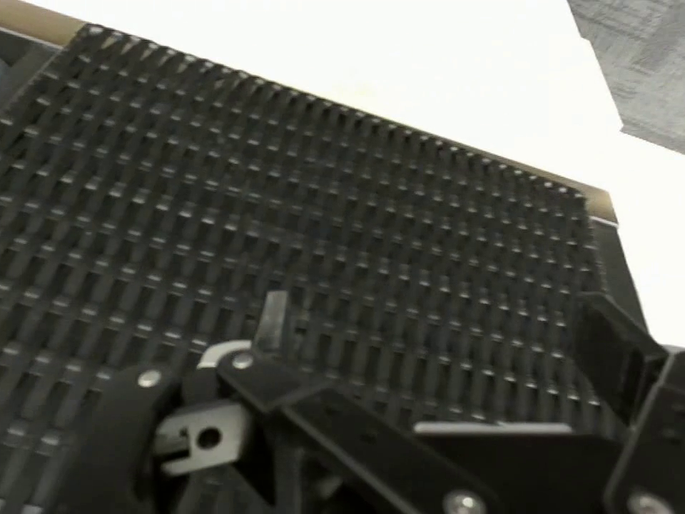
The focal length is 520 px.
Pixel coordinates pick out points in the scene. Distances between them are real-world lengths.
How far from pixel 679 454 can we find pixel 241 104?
12.33 inches

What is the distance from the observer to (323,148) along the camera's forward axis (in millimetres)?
338

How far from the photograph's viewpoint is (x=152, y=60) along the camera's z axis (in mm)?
343

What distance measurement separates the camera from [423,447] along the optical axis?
81mm

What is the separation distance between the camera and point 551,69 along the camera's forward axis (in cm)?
45.0

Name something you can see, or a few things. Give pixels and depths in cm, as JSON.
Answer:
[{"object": "black container", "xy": [332, 185], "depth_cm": 31.9}]

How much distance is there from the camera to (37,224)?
24.1 centimetres

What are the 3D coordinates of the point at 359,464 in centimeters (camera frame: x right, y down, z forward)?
(0.3, 3.2, 8.0)

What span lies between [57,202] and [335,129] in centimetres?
17.9

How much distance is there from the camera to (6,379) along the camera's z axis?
0.195 metres

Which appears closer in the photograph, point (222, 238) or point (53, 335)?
point (53, 335)

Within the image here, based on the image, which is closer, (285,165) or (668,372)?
(668,372)

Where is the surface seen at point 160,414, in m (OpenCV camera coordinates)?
(-0.035, 0.030, 0.100)

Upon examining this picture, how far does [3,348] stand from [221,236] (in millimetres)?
107

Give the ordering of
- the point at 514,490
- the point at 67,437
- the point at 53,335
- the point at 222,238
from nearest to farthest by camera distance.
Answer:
the point at 514,490 < the point at 67,437 < the point at 53,335 < the point at 222,238

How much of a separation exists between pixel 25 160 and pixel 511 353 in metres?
0.268

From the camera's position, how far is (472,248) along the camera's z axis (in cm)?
32.1

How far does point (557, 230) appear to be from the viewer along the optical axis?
14.04 inches
